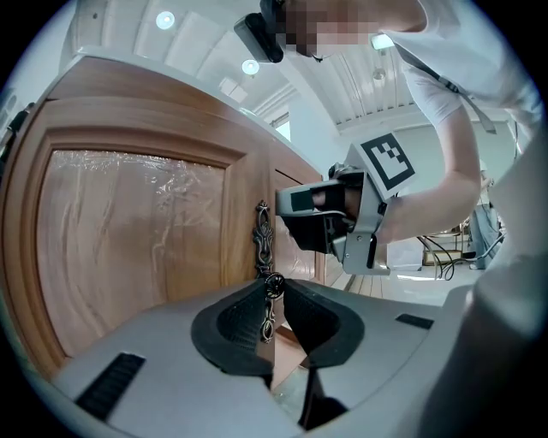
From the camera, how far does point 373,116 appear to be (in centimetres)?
200.2

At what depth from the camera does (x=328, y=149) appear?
2.854m

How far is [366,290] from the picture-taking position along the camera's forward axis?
845 millimetres

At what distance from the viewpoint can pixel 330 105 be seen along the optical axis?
205.7 centimetres

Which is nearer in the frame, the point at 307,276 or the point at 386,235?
the point at 386,235

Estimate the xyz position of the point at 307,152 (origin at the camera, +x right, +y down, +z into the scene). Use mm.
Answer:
(885, -1786, 3239)

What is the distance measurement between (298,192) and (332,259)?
1606mm

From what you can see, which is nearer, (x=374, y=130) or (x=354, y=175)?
(x=354, y=175)

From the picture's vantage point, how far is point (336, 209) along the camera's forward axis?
0.147 metres

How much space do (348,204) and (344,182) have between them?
0.025m

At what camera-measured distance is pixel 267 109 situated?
14.122 feet

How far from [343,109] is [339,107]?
5.10 inches

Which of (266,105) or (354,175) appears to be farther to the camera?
(266,105)

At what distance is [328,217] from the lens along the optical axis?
0.159 metres

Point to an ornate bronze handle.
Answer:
(263, 235)

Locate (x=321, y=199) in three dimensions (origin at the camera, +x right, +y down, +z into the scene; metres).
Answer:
(0.055, -0.022, 0.149)

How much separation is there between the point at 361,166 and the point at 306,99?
8.622ft

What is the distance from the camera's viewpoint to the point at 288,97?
11.919 ft
